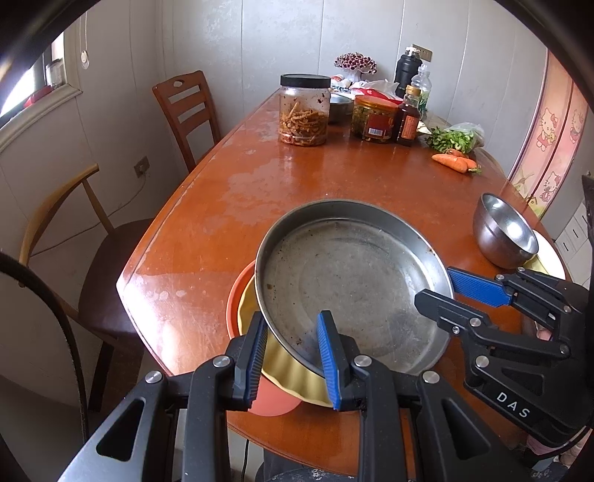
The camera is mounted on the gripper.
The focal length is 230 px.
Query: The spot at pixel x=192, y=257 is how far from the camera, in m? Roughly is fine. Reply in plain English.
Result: The spot at pixel x=192, y=257 is at a depth of 0.22 m.
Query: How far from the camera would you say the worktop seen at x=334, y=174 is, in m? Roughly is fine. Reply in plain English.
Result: The estimated depth of the worktop seen at x=334, y=174 from the camera is 0.33 m.
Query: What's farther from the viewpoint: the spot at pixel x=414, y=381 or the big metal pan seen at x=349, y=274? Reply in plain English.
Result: When the spot at pixel x=414, y=381 and the big metal pan seen at x=349, y=274 are compared by camera distance, the farther is the big metal pan seen at x=349, y=274.
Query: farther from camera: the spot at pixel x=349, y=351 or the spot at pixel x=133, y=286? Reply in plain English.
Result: For the spot at pixel x=349, y=351 versus the spot at pixel x=133, y=286, the deeper object is the spot at pixel x=133, y=286.
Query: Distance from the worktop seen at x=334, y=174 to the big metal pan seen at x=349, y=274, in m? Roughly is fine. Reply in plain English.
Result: The real-world distance between the big metal pan seen at x=349, y=274 and the worktop seen at x=334, y=174 is approximately 0.22 m.
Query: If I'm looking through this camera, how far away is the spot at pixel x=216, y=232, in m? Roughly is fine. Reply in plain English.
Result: Measured from the camera, the spot at pixel x=216, y=232 is 0.25 m away.
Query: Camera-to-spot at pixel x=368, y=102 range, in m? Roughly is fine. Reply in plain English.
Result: The depth at the spot at pixel x=368, y=102 is 0.38 m.
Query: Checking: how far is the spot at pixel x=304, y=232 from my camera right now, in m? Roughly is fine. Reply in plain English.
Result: The spot at pixel x=304, y=232 lies at roughly 0.17 m from the camera.
